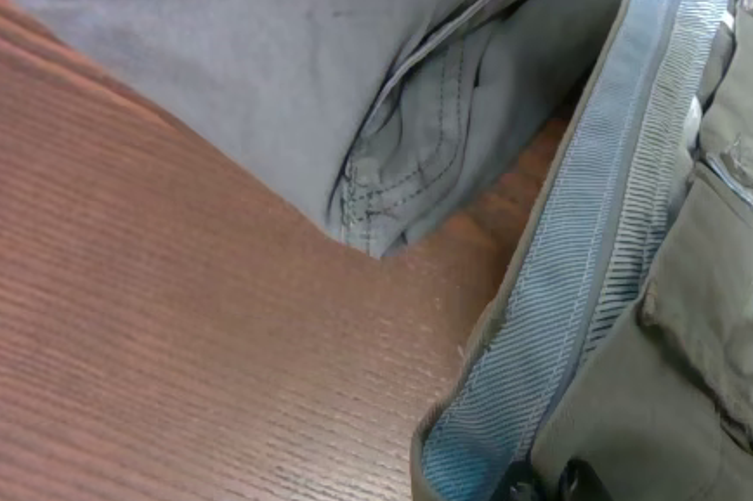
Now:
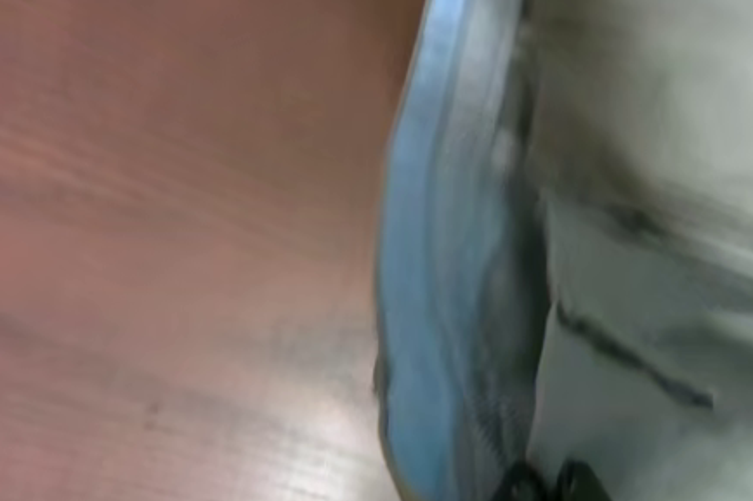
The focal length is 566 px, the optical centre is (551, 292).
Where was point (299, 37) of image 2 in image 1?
[249, 405]
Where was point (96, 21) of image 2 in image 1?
[18, 399]
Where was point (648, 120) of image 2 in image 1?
[663, 484]
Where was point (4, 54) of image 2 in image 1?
out of view
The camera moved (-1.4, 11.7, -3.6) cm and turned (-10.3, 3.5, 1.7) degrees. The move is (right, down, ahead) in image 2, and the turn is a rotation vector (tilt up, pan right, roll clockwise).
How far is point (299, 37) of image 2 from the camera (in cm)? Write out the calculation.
In image 1: (249, 405)
Lens distortion: small
Corrected for the turn = (249, 405) rotated by (10.3, -3.5, -1.7) degrees = (212, 313)
Shift in y = 313 - 37 = 276 px
Pixels from centre = 313 - 292 = 21 px
Depth = (focal length * move down - pixels from centre * move ahead) / shift = (566 * 11.7 - 21 * (-3.6)) / 276 = (6622.2 - (-75.6)) / 276 = 6697.8 / 276 = 24.3 cm
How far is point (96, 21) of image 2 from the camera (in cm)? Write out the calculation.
In image 1: (18, 399)
Lens distortion: too large to triangulate
Estimated depth: about 22.3 cm
